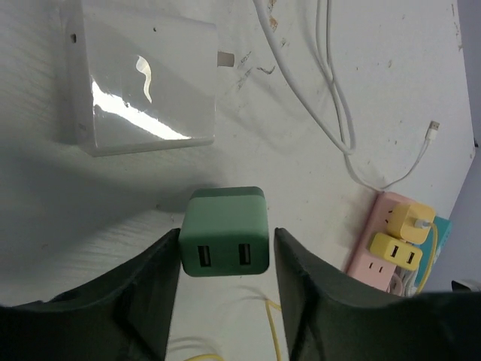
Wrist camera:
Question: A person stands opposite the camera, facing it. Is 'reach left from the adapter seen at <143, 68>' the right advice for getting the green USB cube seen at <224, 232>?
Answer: yes

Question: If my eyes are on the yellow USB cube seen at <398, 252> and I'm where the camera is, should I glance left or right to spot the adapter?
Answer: left

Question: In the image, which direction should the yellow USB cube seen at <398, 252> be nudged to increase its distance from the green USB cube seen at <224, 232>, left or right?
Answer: right

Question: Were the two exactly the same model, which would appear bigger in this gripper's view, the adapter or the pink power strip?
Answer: the adapter

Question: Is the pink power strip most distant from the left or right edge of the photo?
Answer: left

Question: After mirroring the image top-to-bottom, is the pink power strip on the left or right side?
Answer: right

